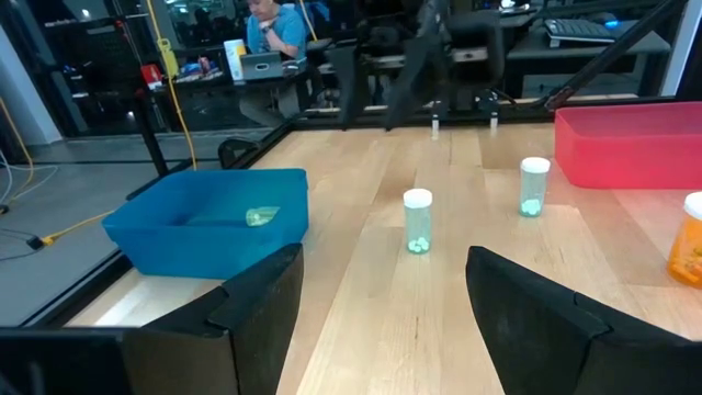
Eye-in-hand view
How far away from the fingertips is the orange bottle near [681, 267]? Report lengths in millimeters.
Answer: 316 mm.
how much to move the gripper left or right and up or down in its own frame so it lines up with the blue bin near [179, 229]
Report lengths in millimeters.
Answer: Left: 170 mm, down: 79 mm.
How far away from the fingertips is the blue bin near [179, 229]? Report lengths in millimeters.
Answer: 271 mm.
